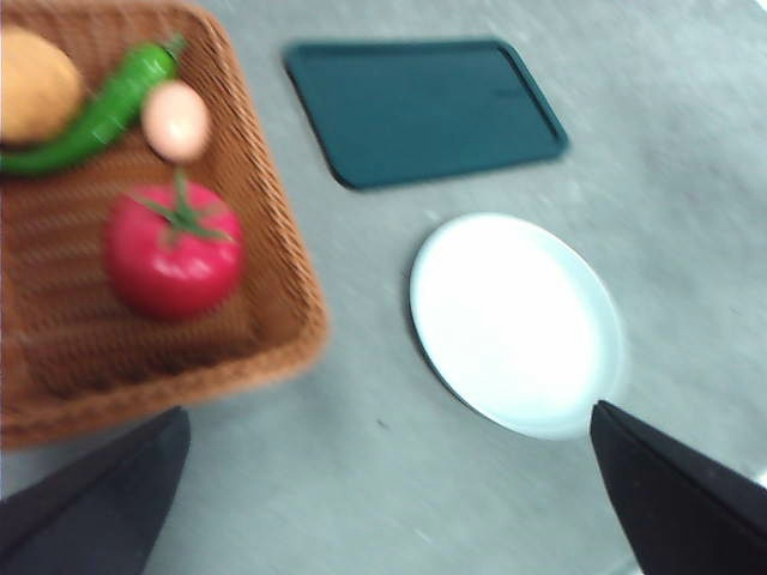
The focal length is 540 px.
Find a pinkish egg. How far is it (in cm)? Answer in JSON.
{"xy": [177, 120], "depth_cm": 37.8}
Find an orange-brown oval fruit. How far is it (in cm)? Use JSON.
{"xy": [35, 84], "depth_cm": 32.8}
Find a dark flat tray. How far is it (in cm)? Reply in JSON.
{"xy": [422, 108], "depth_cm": 53.2}
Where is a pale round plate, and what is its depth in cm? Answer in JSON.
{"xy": [515, 321], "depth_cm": 45.0}
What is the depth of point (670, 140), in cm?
64.8
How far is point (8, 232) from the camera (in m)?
0.34
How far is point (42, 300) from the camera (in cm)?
33.6
